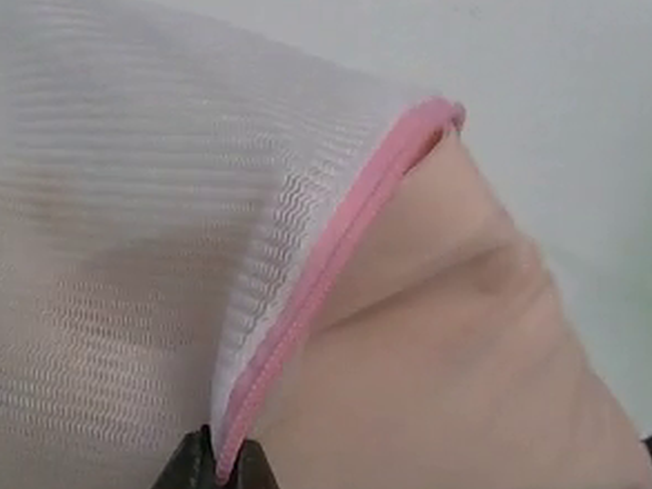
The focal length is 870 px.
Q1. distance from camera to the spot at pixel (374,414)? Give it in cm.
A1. roughly 16.1 cm

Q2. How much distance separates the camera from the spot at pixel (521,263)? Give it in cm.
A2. roughly 17.5 cm

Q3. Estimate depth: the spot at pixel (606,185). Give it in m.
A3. roughly 0.556 m

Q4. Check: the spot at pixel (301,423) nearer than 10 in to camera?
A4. yes

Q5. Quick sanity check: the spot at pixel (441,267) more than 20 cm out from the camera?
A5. no

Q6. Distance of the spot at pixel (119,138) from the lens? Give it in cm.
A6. roughly 16.1 cm

